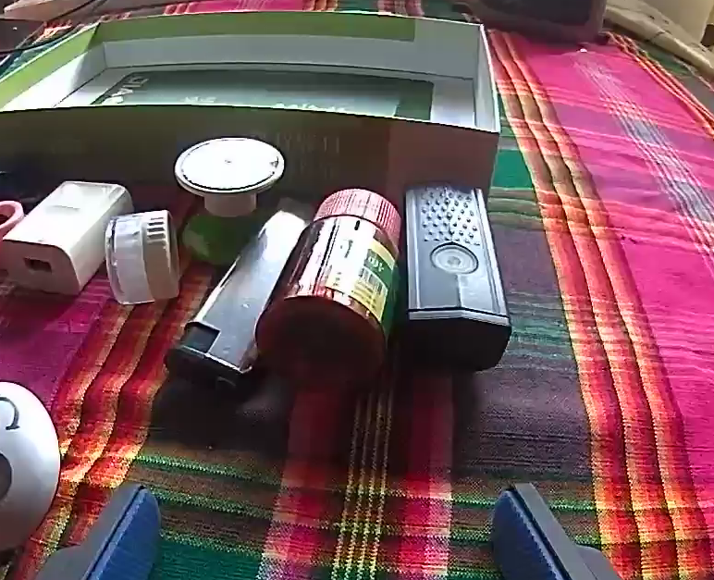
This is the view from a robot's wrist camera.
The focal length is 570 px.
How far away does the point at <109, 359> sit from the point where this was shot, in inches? 5.9 inches
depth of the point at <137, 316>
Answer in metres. 0.164 metres
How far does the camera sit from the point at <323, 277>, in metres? 0.132 metres
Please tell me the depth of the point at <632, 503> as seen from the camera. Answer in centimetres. 12.2 centimetres
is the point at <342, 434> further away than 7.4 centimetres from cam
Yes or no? Yes
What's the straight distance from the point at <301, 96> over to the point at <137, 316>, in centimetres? 16.7 centimetres
